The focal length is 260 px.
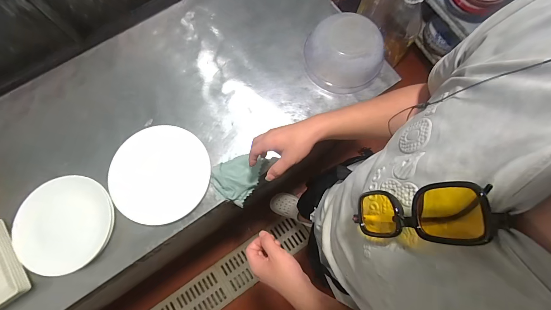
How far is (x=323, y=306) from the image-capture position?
406 millimetres

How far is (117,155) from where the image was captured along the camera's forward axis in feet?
2.229

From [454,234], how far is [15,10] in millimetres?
2082

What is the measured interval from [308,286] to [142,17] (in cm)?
207.6

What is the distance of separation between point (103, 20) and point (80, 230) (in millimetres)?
1622

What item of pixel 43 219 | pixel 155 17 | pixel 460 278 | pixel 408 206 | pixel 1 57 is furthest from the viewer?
pixel 1 57

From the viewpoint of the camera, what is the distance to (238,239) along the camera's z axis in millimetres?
1431

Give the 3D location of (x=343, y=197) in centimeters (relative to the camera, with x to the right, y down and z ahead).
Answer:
(10.0, 6.3, 38.7)

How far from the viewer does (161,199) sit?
66.4cm

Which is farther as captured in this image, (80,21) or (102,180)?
(80,21)

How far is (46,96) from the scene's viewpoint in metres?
0.739

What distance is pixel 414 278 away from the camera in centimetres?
22.4

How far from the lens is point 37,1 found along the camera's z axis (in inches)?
54.69

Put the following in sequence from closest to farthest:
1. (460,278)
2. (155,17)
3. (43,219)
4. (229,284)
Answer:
(460,278) → (43,219) → (155,17) → (229,284)

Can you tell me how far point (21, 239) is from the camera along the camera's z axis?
0.607 m

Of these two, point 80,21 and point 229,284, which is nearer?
point 229,284

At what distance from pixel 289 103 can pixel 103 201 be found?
0.549 meters

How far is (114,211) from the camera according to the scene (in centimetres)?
67.3

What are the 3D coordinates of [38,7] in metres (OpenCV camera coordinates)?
(-1.272, -0.793, 1.408)

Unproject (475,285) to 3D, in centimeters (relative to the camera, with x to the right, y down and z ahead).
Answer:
(14.0, 9.1, 18.3)

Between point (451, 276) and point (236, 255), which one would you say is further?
point (236, 255)

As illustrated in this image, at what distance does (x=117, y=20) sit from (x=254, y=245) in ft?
6.348

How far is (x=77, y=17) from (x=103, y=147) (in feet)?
4.640
